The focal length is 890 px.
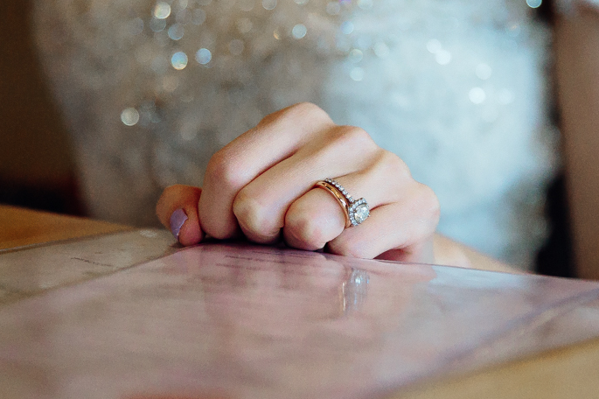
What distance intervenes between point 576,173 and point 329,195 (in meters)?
0.52

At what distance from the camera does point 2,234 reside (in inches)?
16.1

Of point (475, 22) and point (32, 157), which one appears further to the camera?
point (32, 157)

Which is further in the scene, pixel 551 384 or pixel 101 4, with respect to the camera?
pixel 101 4

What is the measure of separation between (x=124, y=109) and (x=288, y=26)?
216mm

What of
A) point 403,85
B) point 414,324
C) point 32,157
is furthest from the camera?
point 32,157

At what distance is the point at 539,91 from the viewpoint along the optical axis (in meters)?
0.83

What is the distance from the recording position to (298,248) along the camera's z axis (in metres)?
0.36

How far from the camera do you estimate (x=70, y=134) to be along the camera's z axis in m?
1.06

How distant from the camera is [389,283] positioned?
28 centimetres

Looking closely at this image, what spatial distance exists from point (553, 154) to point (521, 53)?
102 millimetres

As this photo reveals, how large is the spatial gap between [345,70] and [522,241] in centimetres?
25

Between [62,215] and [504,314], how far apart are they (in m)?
0.27

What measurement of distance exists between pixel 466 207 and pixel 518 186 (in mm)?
58

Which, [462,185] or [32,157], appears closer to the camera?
[462,185]

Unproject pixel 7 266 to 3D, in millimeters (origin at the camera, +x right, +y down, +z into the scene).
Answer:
(-108, 25, 333)

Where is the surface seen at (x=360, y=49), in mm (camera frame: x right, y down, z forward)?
(53, -131, 771)

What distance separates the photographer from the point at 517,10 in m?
0.80

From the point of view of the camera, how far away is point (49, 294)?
10.9 inches

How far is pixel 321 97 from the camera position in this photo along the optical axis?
78 centimetres

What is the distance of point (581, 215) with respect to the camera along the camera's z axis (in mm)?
826

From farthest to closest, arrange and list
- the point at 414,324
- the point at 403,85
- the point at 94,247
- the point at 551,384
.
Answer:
the point at 403,85, the point at 94,247, the point at 414,324, the point at 551,384

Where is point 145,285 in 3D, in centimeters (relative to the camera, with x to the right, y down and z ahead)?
(-5, 3, 29)
